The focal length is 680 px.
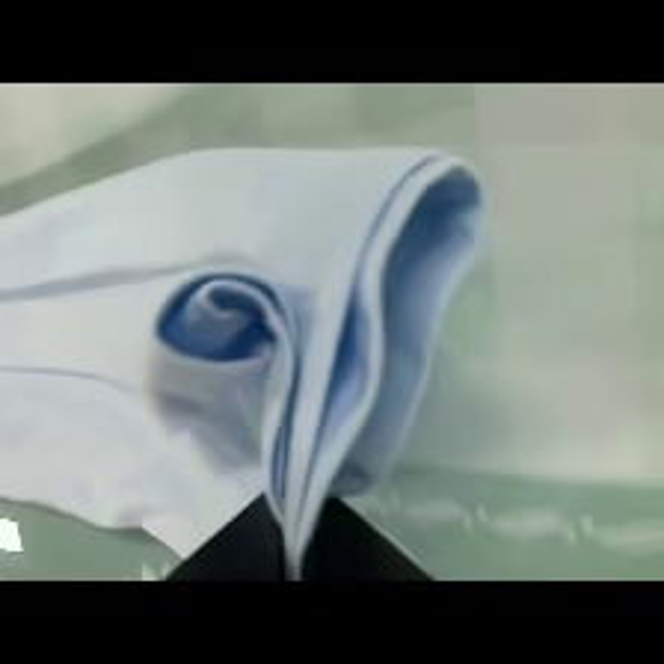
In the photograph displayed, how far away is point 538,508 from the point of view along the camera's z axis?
22.6 centimetres

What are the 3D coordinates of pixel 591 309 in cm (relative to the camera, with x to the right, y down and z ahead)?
(8.5, -1.7, 19.1)

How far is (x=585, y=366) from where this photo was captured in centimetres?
19.9

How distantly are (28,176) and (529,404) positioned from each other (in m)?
0.25

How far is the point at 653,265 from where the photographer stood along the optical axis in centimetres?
17.7

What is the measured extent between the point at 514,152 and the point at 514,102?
0.51 inches

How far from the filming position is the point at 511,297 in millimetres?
204

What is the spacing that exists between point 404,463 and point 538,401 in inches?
2.31

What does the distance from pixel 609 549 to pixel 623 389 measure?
0.06m

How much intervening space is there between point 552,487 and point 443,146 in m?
0.11

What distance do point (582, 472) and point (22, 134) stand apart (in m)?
0.28

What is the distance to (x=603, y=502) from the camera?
0.696 feet

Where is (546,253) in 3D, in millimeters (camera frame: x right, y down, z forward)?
(73, -33, 192)

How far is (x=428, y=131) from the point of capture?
0.653 feet

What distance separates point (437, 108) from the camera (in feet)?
0.64

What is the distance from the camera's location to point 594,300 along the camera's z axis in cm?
19.0

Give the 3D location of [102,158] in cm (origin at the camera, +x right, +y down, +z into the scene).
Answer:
(-8.0, -9.0, 29.1)

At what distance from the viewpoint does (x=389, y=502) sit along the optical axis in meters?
0.26
